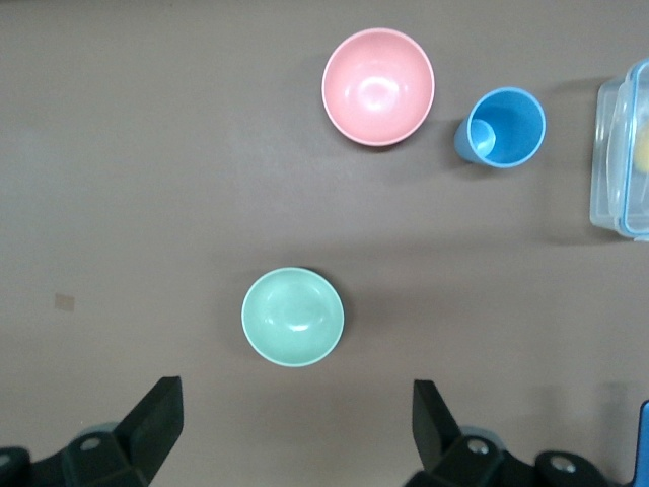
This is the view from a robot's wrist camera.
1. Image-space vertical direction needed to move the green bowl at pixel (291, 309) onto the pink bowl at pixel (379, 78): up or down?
Up
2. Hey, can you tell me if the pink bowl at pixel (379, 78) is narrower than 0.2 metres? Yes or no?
Yes
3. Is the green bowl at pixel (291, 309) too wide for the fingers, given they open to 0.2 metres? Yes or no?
No
